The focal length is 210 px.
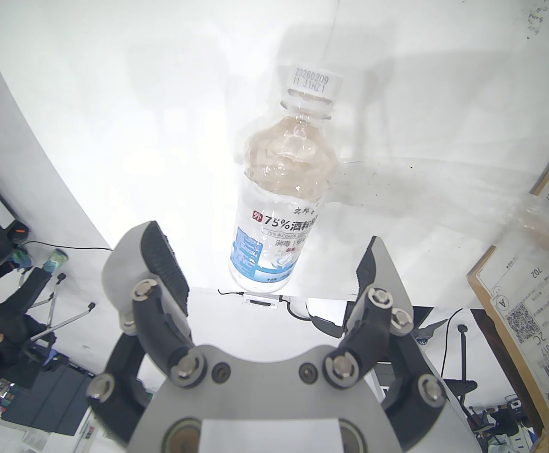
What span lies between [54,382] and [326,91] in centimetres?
561.6

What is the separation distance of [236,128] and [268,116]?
0.03m

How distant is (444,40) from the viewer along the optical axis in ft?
0.35

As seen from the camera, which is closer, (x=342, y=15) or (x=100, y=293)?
(x=342, y=15)

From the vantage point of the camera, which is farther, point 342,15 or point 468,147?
point 468,147

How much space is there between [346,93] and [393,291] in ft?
0.42

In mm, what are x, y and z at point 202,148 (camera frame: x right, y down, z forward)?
(-56, -69, 175)

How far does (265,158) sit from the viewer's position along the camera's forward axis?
0.397ft

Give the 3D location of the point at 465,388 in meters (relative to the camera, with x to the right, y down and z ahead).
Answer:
(1.137, 0.920, 1.039)

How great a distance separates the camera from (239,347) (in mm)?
2103

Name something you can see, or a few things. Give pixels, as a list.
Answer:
- clear bottle (283, 189)

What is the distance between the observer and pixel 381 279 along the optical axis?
0.09 metres

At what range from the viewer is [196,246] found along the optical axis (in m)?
0.26

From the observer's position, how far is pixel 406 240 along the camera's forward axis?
21.2 cm

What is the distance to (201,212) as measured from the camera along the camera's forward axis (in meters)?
0.22

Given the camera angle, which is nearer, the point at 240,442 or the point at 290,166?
the point at 240,442

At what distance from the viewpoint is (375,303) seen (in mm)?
81

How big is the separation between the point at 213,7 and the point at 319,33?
6.6 centimetres
